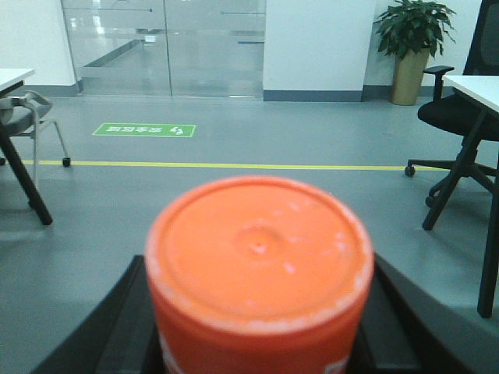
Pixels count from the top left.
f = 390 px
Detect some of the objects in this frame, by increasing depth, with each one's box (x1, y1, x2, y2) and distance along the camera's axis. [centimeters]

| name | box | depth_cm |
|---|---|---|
| white table | [0, 69, 52, 225] | 147.3 |
| gray chair | [0, 90, 71, 185] | 188.3 |
| green potted plant | [375, 0, 455, 105] | 342.9 |

